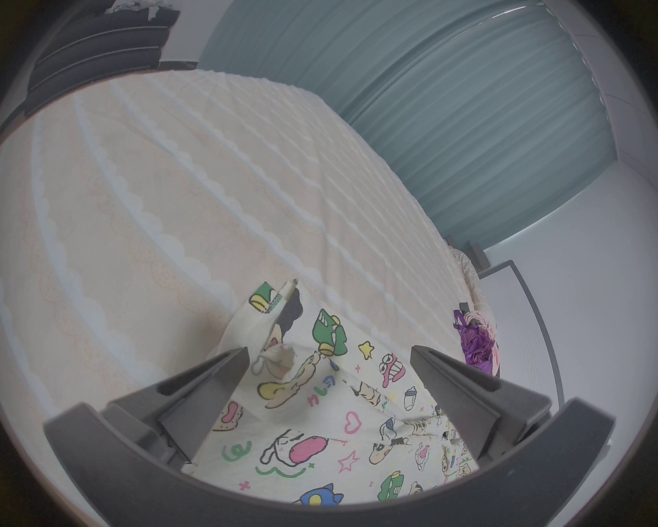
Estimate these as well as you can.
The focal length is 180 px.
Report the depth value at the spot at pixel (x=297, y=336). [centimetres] It's 14.0 cm away.
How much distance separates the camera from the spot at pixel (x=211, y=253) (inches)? Depth: 5.2 in.
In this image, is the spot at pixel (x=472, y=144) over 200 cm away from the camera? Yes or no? No
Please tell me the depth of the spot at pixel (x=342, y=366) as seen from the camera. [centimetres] Its depth is about 16.0 cm.
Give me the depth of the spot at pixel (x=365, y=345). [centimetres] About 19.5 cm from the camera.
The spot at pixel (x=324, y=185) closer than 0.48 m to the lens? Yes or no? Yes
